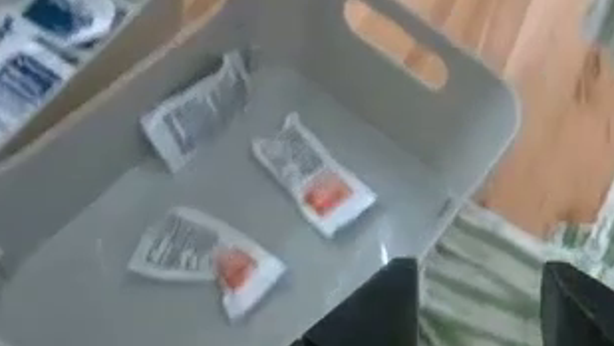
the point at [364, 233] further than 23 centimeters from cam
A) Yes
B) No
A
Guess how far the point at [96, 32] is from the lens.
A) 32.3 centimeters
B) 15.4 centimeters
A
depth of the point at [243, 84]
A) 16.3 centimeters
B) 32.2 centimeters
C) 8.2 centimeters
B
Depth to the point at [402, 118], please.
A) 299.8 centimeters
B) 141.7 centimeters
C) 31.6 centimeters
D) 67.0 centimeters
C
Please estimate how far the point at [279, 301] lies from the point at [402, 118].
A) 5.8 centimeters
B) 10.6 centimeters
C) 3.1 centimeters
B
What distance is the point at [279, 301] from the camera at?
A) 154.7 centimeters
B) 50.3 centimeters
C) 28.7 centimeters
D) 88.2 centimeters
C
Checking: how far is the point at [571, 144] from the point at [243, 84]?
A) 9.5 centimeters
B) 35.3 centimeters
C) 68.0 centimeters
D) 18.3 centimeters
D
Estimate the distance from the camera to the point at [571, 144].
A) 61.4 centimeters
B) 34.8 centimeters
B
